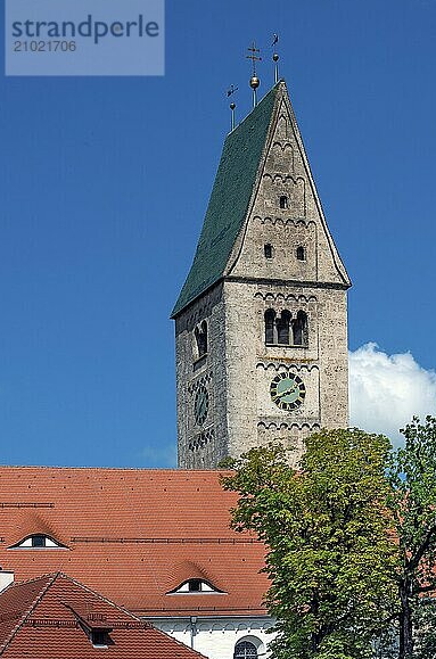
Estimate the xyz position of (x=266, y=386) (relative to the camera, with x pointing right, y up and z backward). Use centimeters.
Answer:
(193, -225, -6887)

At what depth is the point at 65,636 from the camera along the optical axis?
37.0m

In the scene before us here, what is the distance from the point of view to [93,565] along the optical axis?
53.8 m

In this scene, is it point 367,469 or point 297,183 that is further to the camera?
point 297,183

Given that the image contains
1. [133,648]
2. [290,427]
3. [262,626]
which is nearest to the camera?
[133,648]

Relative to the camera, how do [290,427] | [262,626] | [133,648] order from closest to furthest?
[133,648], [262,626], [290,427]

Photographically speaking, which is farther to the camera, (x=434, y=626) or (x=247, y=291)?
(x=247, y=291)

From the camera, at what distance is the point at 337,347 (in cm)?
7056

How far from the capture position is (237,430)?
67.9 meters

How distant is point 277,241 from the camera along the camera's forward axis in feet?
232

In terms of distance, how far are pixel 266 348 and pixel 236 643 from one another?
1848 centimetres

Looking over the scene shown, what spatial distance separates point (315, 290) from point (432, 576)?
27.2 m

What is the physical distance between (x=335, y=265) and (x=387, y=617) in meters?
29.7

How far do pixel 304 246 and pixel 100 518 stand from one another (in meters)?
19.8

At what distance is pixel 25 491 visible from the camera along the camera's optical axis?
55.6 metres

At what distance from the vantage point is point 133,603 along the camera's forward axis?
52.5 metres

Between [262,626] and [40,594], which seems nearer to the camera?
[40,594]

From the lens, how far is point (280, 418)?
6868 centimetres

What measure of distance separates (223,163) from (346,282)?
27.7 feet

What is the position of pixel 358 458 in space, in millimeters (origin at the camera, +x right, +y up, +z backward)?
(3609, -3316, -44928)

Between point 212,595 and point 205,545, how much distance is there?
223 cm

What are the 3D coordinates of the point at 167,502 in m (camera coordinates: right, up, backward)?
(-1.62, -5.60, -56.43)

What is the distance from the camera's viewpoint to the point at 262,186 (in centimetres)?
7114
